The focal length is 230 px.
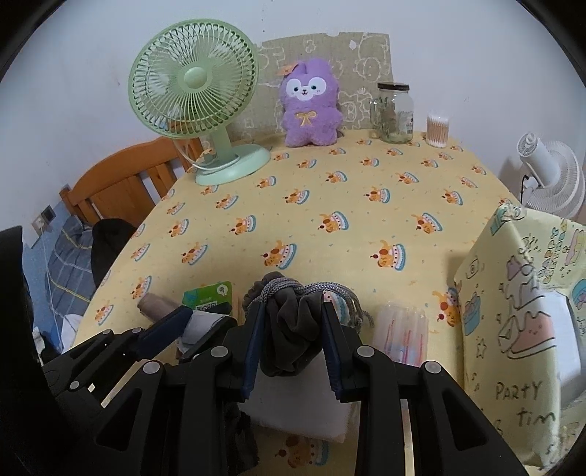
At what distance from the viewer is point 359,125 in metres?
0.511

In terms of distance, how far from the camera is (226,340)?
87 mm

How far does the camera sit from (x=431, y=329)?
0.501ft

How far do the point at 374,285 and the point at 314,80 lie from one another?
448mm

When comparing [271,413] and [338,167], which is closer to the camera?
[271,413]

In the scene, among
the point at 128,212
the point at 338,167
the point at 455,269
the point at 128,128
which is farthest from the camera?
the point at 128,212

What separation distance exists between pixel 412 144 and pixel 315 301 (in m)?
0.485

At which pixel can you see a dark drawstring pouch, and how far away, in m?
(289, 330), 0.114 m

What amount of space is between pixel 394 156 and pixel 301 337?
1.321ft

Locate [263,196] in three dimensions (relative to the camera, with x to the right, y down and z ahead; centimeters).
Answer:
(-4.4, -8.8, 34.3)

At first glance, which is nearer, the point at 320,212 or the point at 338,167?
the point at 320,212

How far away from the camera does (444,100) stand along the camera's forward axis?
399mm

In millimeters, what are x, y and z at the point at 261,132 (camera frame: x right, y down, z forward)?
(-83, -330, 558)

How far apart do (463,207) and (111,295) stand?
1.694 ft

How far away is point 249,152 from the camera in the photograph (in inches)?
17.65

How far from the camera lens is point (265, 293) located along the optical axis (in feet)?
0.413

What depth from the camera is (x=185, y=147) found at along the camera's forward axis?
54.6 centimetres

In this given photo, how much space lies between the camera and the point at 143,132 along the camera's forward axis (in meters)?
0.542
